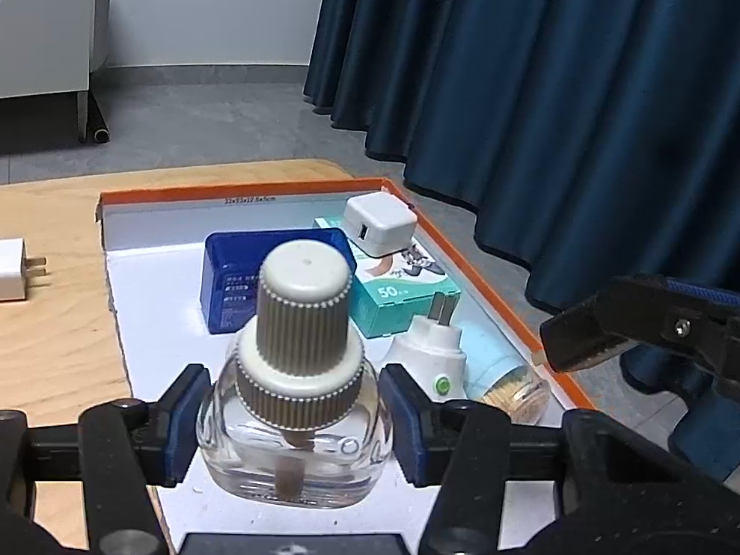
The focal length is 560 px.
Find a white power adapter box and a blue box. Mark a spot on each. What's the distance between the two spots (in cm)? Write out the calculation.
White power adapter box: at (379, 224), depth ≈ 37.0 cm
Blue box: at (233, 257), depth ≈ 31.7 cm
Difference across the image ≈ 9.4 cm
Depth difference = 37.0 − 31.7 = 5.3 cm
Total distance = √(difference across the image² + depth difference²) = √(9.4² + 5.3²) = 10.8 cm
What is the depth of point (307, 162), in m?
0.559
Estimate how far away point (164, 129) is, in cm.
144.9
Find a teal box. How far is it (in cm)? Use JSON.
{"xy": [396, 288], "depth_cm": 36.0}
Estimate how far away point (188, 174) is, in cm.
50.1
